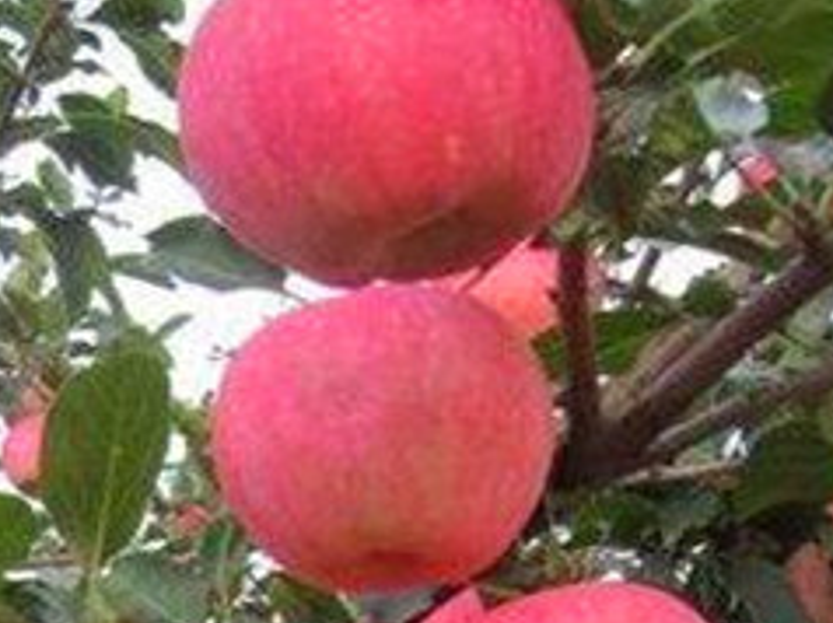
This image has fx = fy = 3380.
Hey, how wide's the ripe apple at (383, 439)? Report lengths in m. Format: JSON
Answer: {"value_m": 0.082}
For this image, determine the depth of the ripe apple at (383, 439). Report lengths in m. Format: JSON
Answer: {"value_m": 0.803}
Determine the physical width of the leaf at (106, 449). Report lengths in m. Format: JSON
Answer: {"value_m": 0.035}
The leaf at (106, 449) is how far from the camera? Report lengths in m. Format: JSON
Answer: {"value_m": 0.989}
